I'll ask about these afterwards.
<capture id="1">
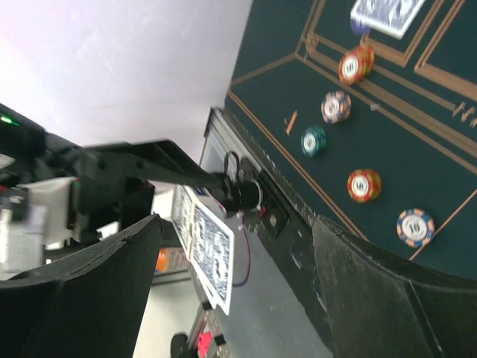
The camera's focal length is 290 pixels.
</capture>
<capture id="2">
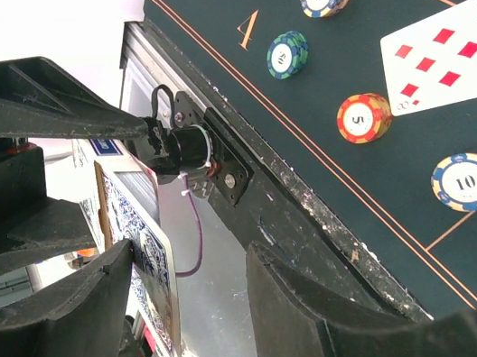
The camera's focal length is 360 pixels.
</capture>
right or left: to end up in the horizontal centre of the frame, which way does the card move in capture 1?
left
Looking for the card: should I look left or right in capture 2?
right
